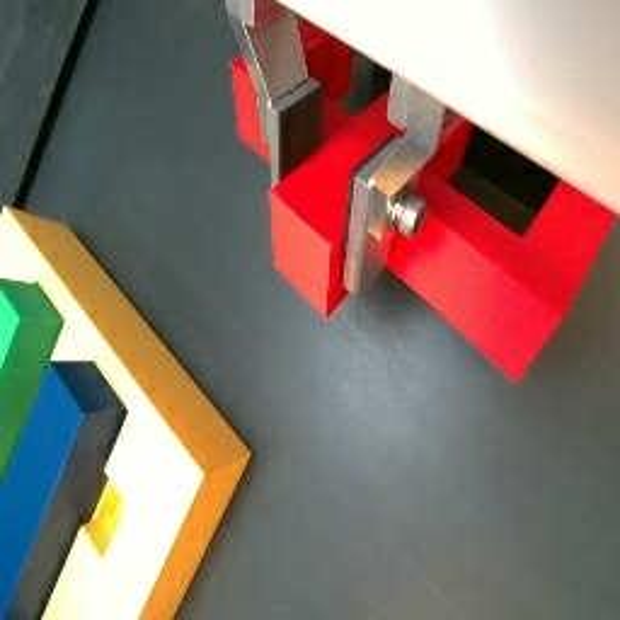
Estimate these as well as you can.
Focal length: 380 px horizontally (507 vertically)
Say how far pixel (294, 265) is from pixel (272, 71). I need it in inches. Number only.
2.2

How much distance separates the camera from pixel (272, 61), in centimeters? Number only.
13.2

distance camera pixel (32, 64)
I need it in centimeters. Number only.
33.2

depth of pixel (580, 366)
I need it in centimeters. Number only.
18.6

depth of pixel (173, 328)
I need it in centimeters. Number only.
28.5

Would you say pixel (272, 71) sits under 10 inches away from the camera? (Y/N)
Y

